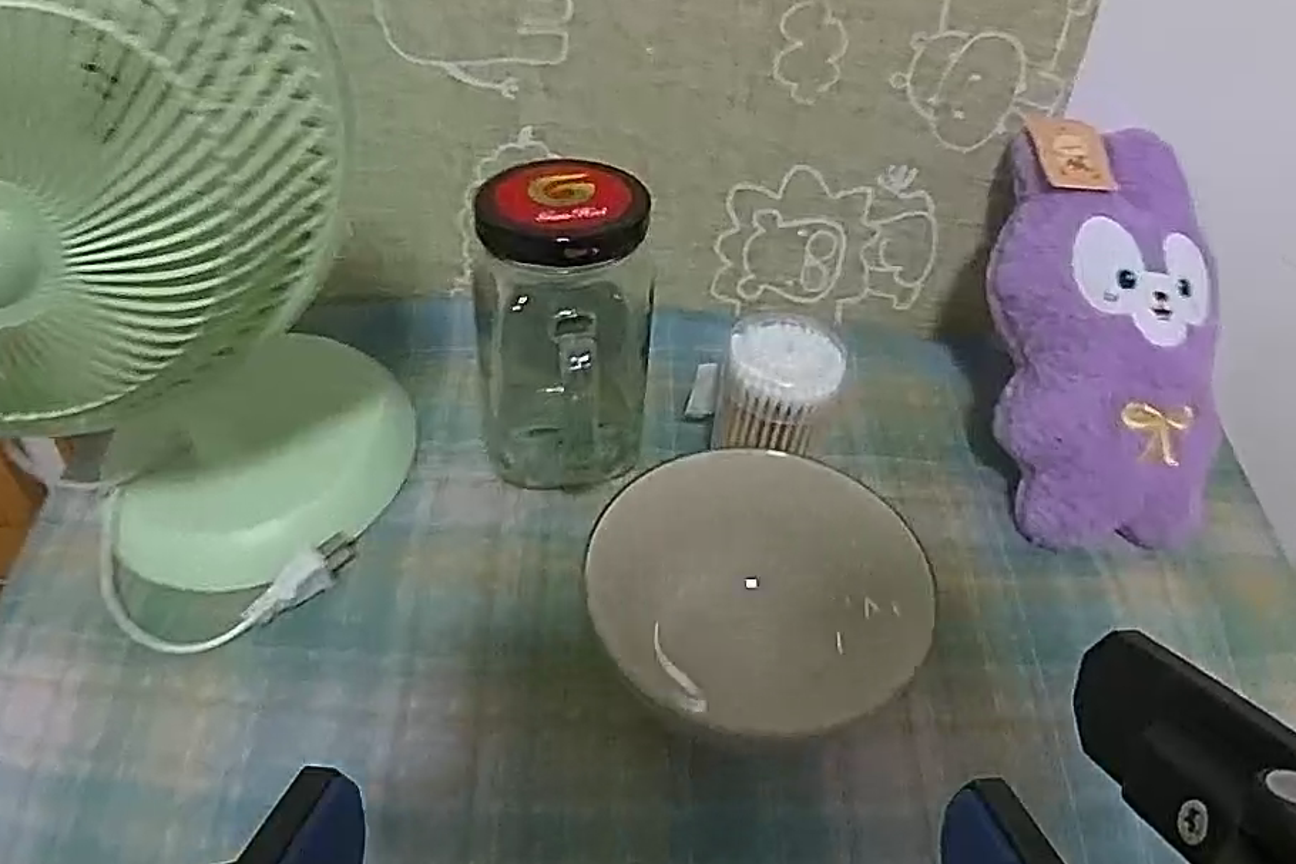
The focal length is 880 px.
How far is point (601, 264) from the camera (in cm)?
33.0
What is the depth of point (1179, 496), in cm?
40.1
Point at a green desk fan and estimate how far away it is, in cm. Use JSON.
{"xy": [44, 178], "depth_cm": 17.6}
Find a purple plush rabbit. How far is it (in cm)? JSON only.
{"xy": [1105, 355], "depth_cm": 38.0}
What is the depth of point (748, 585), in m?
0.355
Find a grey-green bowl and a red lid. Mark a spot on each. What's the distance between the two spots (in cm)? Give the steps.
Grey-green bowl: pixel (761, 602), depth: about 35.5 cm
Red lid: pixel (563, 197), depth: about 34.0 cm
Difference in the image plane: about 18.5 cm
Depth difference = 35.5 - 34.0 = 1.5 cm
Distance = sqrt(difference in the image plane^2 + depth difference^2) = sqrt(18.5^2 + 1.5^2) = 18.6 cm
